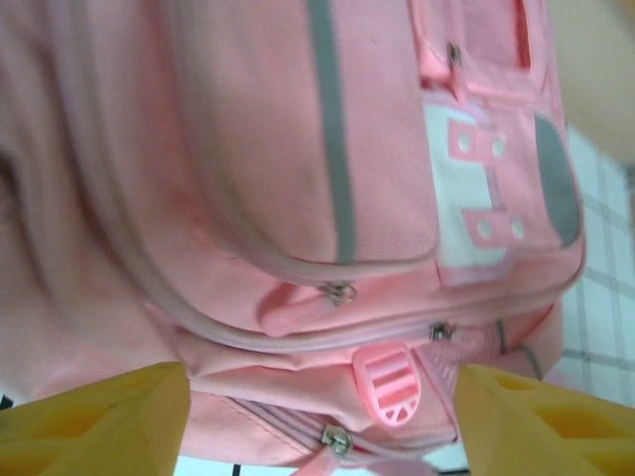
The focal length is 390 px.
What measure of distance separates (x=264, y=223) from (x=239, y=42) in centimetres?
6.3

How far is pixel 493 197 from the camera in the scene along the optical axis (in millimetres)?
257

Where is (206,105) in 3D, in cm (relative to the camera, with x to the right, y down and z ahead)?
(-3.4, -4.3, 12.4)

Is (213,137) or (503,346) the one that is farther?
(503,346)

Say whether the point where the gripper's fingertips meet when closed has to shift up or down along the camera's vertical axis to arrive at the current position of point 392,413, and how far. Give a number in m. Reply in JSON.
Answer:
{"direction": "down", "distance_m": 0.052}

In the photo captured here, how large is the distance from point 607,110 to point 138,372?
0.64m

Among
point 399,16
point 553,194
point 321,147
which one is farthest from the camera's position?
point 553,194

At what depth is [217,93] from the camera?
0.13 metres

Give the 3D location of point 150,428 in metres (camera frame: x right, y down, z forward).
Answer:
(-0.032, 0.036, 0.075)

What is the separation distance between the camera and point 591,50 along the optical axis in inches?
16.96

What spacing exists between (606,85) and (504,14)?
10.49 inches

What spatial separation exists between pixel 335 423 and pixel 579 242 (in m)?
0.25

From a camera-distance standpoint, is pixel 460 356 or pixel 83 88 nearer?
pixel 83 88

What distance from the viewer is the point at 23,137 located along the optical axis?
11.3cm

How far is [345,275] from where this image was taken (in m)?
0.15

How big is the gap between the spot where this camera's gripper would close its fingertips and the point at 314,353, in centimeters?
8.9

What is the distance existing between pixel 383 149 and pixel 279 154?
0.263ft

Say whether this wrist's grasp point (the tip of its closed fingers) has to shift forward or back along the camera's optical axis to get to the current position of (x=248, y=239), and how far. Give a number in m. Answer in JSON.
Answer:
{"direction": "forward", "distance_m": 0.036}

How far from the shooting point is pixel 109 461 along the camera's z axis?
6.1 cm

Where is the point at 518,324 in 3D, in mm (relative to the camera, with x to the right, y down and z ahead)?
(144, 60, 277)

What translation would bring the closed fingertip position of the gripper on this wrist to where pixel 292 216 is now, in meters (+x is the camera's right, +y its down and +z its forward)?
(-0.010, -0.042, 0.044)

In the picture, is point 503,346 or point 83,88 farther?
point 503,346

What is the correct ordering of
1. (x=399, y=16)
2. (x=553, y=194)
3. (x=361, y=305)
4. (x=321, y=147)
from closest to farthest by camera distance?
(x=321, y=147) < (x=361, y=305) < (x=399, y=16) < (x=553, y=194)

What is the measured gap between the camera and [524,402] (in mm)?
72

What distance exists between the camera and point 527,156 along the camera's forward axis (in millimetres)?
290

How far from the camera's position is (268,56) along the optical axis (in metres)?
0.14

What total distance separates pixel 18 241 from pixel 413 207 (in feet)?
0.55
